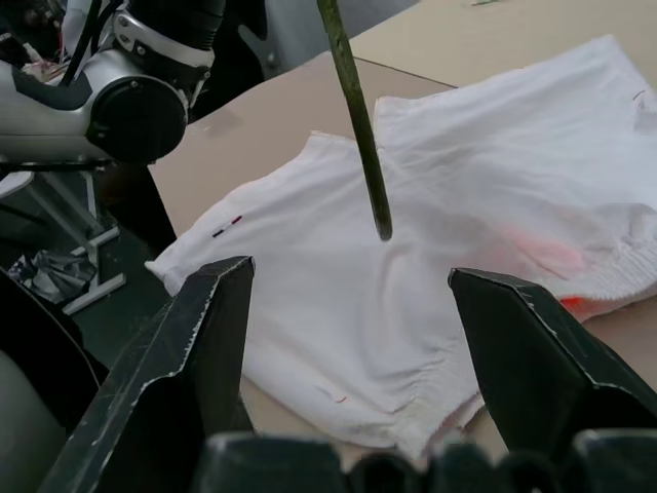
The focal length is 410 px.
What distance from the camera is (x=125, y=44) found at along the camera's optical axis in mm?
286

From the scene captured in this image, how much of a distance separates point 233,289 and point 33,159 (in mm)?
307

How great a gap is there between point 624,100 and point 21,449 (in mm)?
548

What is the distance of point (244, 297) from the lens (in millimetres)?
92

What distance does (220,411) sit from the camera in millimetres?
69

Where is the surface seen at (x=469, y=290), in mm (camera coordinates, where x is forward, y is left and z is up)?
(94, -34, -10)

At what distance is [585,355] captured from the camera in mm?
60

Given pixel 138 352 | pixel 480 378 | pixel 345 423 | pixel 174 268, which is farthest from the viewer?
pixel 174 268

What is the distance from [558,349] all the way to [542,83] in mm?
451

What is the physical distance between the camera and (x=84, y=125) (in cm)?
29.0

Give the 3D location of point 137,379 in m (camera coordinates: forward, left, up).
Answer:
(0.057, 0.026, -0.019)

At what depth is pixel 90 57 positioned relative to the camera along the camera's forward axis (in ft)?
0.98

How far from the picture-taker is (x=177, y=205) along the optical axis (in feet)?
1.69

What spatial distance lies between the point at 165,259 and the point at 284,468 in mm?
398

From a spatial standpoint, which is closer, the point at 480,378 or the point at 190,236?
the point at 480,378

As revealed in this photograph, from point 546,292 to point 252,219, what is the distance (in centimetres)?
36.9

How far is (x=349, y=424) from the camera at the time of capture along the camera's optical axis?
0.26 m

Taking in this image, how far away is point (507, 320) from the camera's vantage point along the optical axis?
0.07 metres

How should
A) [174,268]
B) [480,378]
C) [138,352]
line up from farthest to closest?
[174,268], [480,378], [138,352]

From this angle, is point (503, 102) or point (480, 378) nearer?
point (480, 378)

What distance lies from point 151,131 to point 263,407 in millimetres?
223

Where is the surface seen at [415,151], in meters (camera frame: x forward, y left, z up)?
(0.417, -0.095, 0.097)
